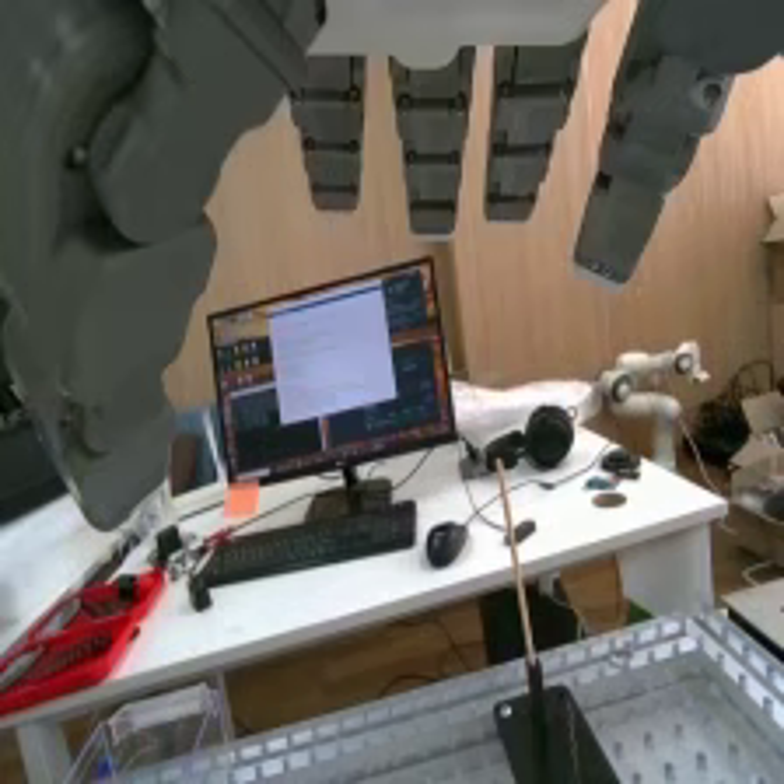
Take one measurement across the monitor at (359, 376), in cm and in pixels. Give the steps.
Real span ≈ 53.0 cm
Opposite edges: (220, 396), (445, 364)
Span in the image = √((445 - 220)² + (396 - 364)²) = 227 px
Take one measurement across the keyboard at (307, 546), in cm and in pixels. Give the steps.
Real span ≈ 42.5 cm
Opposite edges: (206, 568), (414, 523)
Span in the image = √((414 - 206)² + (568 - 523)²) = 213 px
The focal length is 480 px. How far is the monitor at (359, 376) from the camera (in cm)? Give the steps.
Depth = focal length · real span / span in the image = 480 · 53.0 / 227 = 112.1 cm
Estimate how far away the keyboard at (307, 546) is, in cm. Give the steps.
Depth = focal length · real span / span in the image = 480 · 42.5 / 213 = 95.8 cm
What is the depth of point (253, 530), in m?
1.122
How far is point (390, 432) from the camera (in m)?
1.096
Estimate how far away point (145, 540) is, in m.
1.182
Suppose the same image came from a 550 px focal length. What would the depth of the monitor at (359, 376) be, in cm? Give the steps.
Depth = focal length · real span / span in the image = 550 · 53.0 / 227 = 128.4 cm
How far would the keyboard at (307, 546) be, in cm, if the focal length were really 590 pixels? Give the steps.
Depth = focal length · real span / span in the image = 590 · 42.5 / 213 = 117.7 cm
